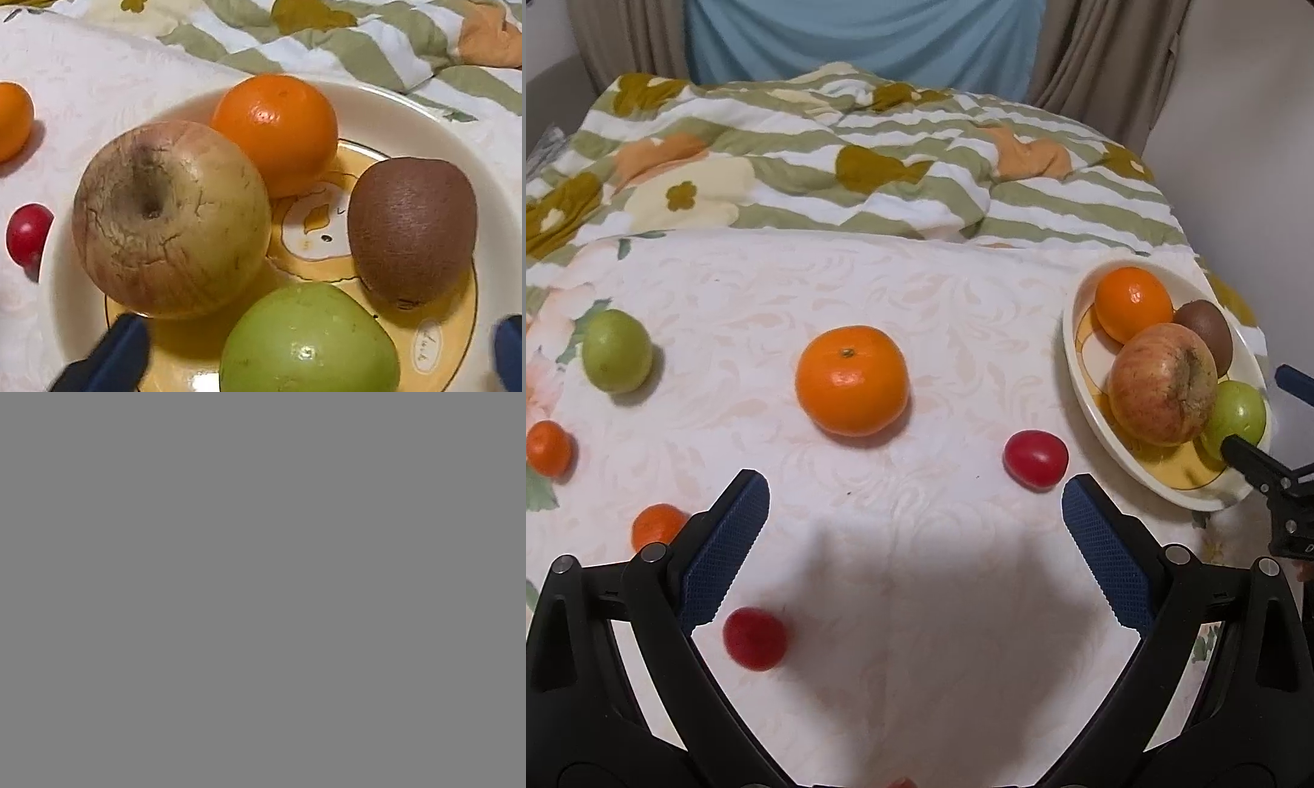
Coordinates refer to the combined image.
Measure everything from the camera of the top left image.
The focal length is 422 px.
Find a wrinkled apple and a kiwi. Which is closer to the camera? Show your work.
Wrinkled apple: pixel (171, 218), depth: about 12.2 cm
Kiwi: pixel (414, 232), depth: about 14.9 cm
Comparison: 12.2 < 14.9
Closer: wrinkled apple
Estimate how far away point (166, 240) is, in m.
0.120
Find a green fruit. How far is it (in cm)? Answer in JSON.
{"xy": [308, 369], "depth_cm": 10.5}
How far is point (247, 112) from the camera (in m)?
0.174
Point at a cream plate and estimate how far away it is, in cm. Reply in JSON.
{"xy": [499, 237], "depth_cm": 16.8}
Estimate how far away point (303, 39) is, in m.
0.560
